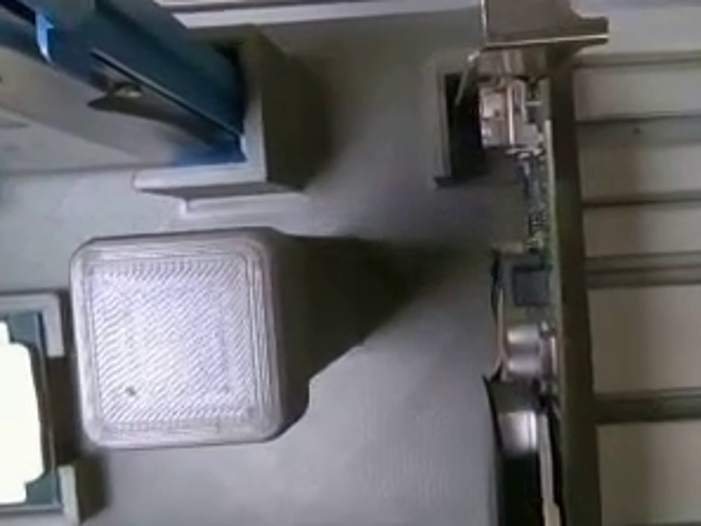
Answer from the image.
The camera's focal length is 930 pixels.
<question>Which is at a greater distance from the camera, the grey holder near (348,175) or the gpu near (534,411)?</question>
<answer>grey holder</answer>
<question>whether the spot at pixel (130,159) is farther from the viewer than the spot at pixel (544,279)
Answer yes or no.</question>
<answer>yes</answer>
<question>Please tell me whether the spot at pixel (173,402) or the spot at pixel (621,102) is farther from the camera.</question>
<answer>spot at pixel (621,102)</answer>
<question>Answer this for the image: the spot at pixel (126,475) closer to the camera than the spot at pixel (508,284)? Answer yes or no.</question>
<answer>no</answer>
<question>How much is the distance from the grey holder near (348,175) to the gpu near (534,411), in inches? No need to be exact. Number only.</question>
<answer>4</answer>
